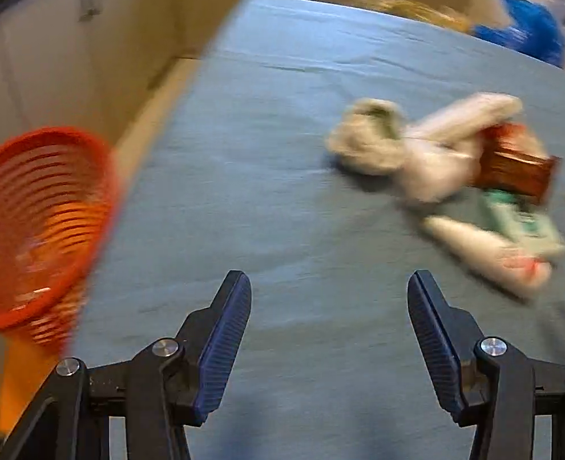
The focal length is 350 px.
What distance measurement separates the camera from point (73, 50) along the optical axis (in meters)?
0.827

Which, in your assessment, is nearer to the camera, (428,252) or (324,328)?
(324,328)

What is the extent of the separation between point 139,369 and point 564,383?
3.97 inches

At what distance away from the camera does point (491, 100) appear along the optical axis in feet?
0.820

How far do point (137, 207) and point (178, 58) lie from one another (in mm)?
1781

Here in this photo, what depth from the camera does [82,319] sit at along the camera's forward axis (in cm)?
18.8

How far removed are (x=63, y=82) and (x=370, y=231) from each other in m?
1.032

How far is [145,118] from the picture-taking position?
4.647 ft

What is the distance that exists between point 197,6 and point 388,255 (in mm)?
1752

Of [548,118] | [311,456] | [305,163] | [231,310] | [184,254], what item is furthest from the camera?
[548,118]

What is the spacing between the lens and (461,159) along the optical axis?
250mm

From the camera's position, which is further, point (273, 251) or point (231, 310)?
point (273, 251)

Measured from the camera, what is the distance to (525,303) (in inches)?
8.38

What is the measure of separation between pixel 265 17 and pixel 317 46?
0.121 m

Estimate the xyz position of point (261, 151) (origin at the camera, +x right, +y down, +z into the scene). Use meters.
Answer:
(-0.018, -0.065, 0.285)

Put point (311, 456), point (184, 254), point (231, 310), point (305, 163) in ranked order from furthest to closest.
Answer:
point (305, 163) > point (184, 254) > point (311, 456) > point (231, 310)

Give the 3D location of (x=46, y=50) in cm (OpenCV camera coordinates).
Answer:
(-67.3, -45.4, 70.8)

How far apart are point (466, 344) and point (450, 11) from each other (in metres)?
1.128

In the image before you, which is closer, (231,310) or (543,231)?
(231,310)

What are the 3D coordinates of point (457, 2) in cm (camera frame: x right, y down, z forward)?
(81.6, -107.4, 125.5)

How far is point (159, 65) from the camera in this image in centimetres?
148.8

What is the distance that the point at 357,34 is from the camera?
17.95 inches

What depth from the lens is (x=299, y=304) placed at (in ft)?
0.688
